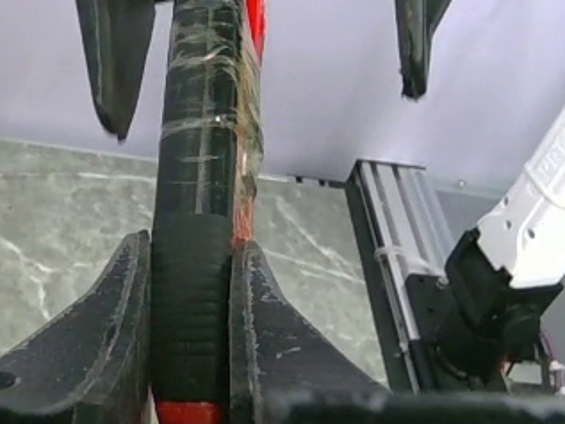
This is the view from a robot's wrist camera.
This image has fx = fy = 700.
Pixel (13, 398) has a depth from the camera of 6.9 cm.
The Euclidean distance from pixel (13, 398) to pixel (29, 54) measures 74.5 cm.
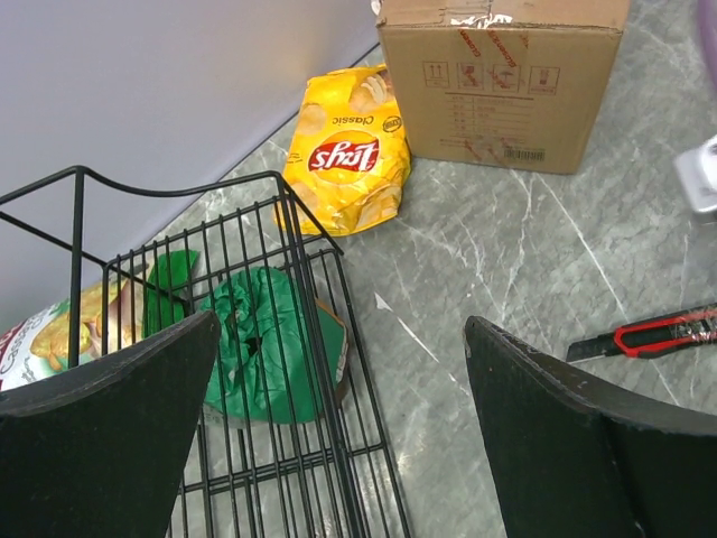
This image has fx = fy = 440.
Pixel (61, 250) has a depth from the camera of 52.6 cm.
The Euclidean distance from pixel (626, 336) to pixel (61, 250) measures 61.9 cm.
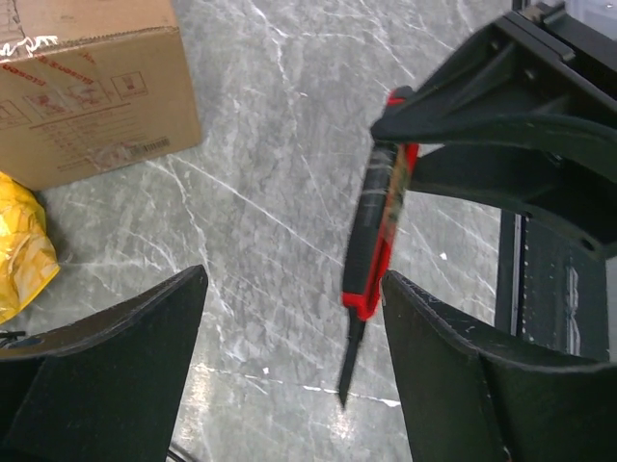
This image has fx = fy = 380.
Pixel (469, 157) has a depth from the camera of 22.6 cm.
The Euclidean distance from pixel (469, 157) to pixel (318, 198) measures 23.4 cm.
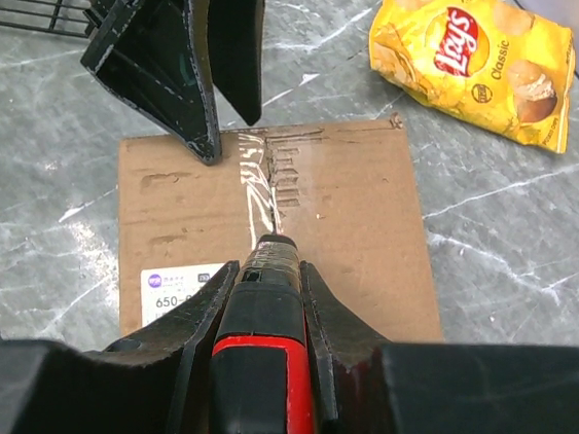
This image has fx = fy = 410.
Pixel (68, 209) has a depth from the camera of 42.1 cm.
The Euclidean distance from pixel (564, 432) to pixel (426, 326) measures 21.9 cm.
